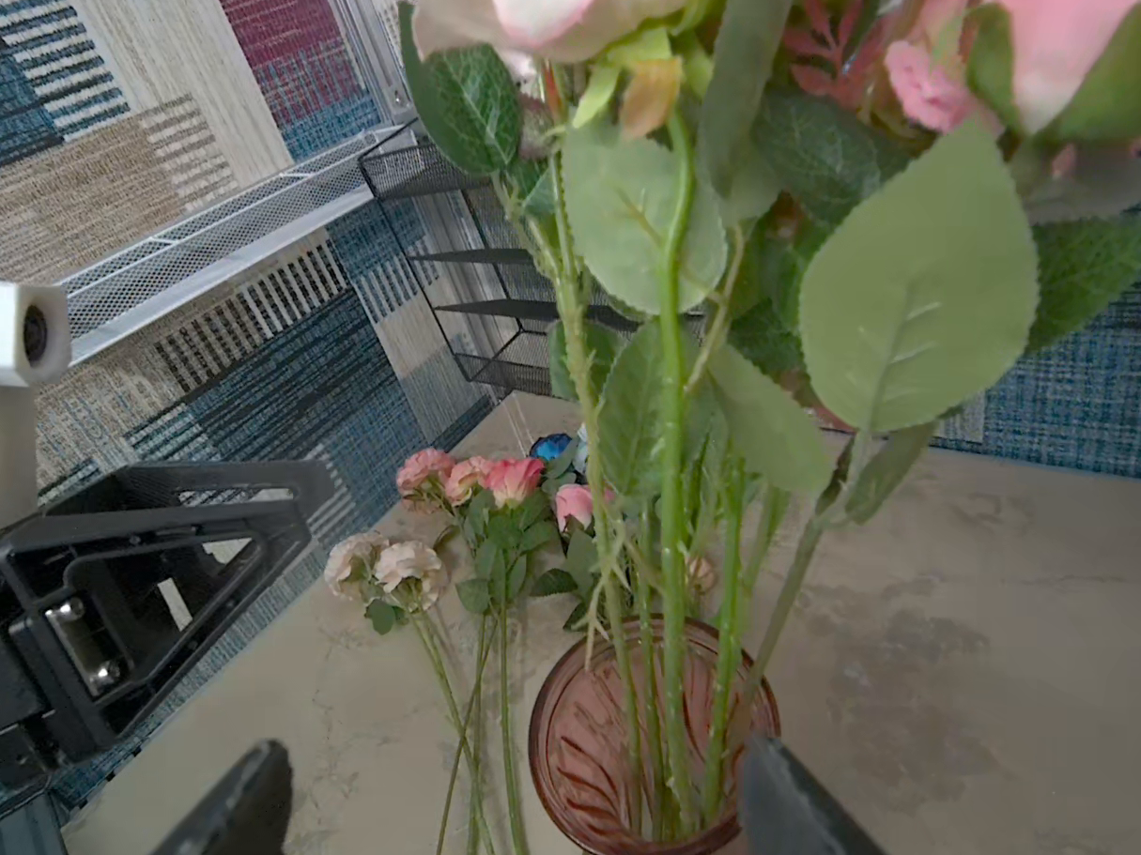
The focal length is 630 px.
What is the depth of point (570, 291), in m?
0.208
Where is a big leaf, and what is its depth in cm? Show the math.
Location: (923, 278)
Edge pixels: (856, 207), (997, 380)
Apparent span = √((997 - 856)² + (380 - 207)²) = 223 px
Actual span ≈ 4.7 cm
Depth = focal length · actual span / apparent span = 630 · 4.7 / 223 = 13.3 cm
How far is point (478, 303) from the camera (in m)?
0.849
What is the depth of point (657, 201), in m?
0.163
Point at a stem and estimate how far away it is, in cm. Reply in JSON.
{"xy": [672, 505], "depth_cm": 19.9}
